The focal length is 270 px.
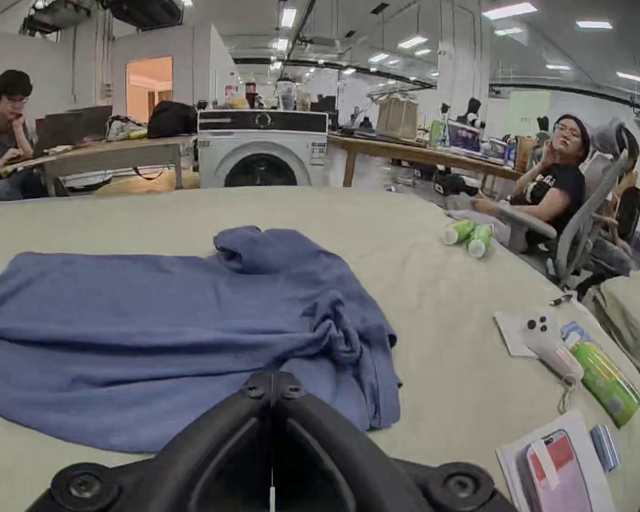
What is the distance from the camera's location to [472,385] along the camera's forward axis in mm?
246

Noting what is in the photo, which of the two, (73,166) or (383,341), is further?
(73,166)

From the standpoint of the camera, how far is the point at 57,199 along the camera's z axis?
0.68 metres

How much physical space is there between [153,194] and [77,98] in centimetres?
586.4

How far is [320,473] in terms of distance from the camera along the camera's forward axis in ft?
0.20

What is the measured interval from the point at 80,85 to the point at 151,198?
19.414 ft

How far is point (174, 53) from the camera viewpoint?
13.567ft

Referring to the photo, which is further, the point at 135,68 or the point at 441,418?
the point at 135,68

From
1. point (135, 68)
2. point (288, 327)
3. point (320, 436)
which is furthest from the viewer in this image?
point (135, 68)

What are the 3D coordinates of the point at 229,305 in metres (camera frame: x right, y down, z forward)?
(-0.107, 0.060, 0.308)

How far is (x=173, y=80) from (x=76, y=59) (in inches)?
89.94

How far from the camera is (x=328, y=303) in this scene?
291 millimetres

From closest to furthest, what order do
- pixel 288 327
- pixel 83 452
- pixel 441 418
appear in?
1. pixel 83 452
2. pixel 441 418
3. pixel 288 327

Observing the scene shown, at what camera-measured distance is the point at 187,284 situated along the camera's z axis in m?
0.33

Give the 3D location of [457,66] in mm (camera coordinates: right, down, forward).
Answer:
(3114, -3937, 4462)

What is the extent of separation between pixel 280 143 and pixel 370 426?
3.827 ft

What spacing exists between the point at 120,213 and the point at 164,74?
6125 millimetres

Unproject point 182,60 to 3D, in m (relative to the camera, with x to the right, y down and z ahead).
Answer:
(-2.731, -4.224, 4.286)

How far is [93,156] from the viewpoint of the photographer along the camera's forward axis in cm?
81.1

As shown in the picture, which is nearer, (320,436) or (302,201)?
(320,436)

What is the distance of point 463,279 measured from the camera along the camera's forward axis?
1.465ft

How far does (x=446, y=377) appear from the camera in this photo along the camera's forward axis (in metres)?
0.25

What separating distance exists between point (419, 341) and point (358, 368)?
9.9 cm
